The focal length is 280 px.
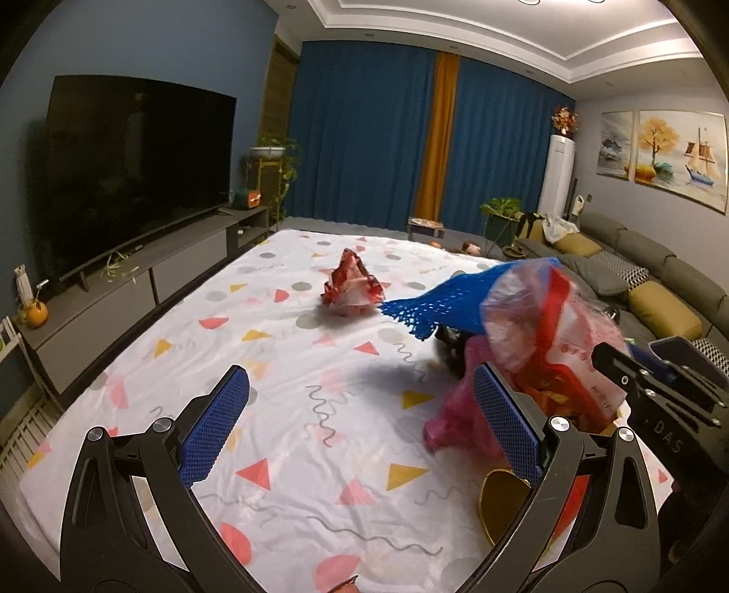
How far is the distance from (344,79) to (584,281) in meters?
3.20

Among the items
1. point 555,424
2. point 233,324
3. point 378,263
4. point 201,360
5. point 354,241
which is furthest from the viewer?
point 354,241

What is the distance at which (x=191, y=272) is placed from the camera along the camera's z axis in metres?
1.28

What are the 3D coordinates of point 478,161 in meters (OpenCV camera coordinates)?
(1.393, -1.539, 2.851)

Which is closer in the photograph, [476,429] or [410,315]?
[476,429]

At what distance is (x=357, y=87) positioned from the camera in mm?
2629

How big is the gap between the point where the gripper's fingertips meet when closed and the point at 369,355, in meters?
0.17

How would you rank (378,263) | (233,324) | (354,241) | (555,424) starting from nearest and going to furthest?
(555,424)
(233,324)
(378,263)
(354,241)

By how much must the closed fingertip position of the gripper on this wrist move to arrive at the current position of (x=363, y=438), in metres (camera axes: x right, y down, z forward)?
(0.002, 0.085, 0.073)

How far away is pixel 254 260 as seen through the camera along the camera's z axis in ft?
1.64

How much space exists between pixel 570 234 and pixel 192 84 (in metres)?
3.33

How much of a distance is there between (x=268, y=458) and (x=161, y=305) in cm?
125.4

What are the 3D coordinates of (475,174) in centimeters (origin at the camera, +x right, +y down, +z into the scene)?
(135.9, -139.2, 292.4)

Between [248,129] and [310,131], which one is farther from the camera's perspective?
[310,131]

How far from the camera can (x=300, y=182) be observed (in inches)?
125.87

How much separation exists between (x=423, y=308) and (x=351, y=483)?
165 mm

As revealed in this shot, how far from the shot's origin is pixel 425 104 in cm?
263.4

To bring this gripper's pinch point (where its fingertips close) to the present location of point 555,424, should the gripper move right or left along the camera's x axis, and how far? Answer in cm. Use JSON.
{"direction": "right", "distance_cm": 5.7}

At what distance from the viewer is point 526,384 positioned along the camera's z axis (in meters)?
0.17

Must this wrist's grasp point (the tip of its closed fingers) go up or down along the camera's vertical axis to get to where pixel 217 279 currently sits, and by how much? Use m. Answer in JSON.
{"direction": "up", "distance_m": 0.052}

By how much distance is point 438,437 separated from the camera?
20.1cm

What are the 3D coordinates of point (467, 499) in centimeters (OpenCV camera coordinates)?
(7.9, 15.6, 15.3)

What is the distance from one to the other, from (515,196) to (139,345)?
369.0 centimetres

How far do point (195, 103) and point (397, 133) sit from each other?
91.07 inches

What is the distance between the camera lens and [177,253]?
44.76 inches

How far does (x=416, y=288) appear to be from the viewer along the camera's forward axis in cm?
46.7

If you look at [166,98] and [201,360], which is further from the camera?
[166,98]
